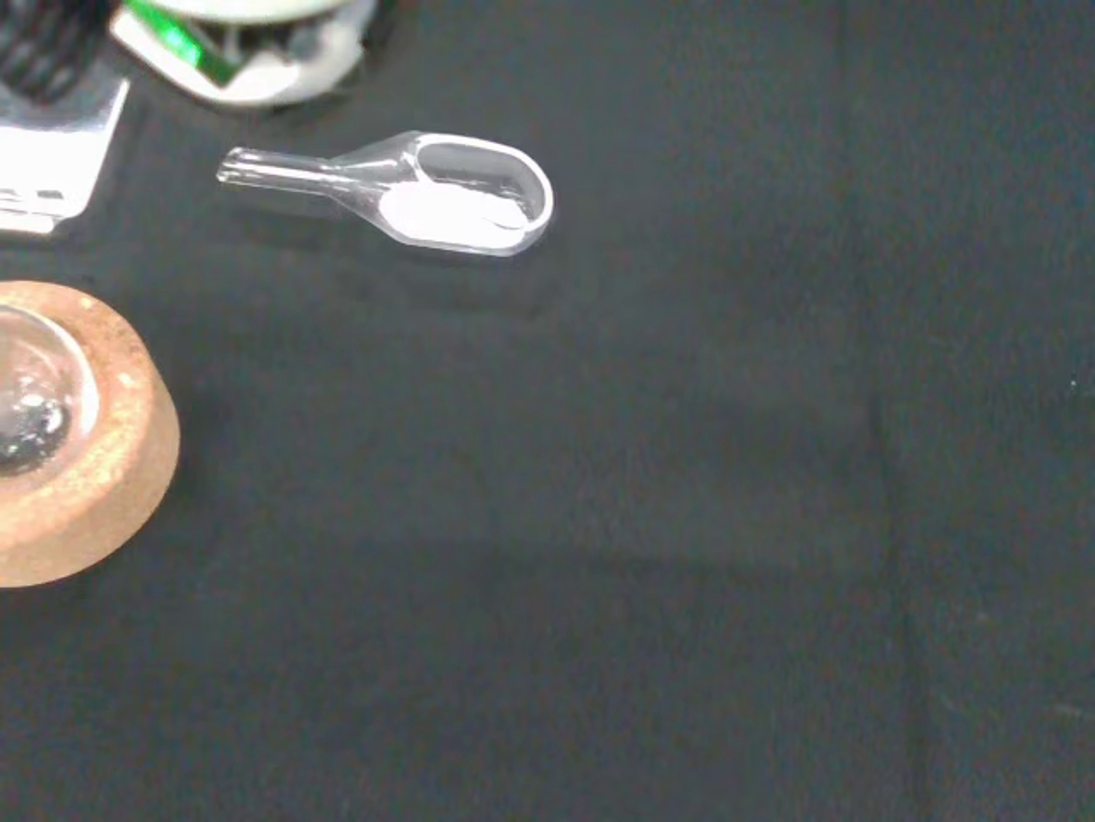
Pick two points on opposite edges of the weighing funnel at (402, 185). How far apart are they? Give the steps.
Actual size ≈ 11.2 cm
Endpoints: (226, 156), (553, 210)
Size in pixels = √((553 - 226)² + (210 - 156)²) = 331 px
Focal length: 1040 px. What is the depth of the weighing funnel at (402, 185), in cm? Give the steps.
Distance from the camera = focal length · actual size / size in pixels = 1040 · 11.2 / 331 = 35.2 cm
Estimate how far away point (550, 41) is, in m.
0.385
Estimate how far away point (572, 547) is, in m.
0.300
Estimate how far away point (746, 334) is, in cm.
33.5
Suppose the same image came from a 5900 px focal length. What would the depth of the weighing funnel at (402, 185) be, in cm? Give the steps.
Distance from the camera = focal length · actual size / size in pixels = 5900 · 11.2 / 331 = 199.6 cm
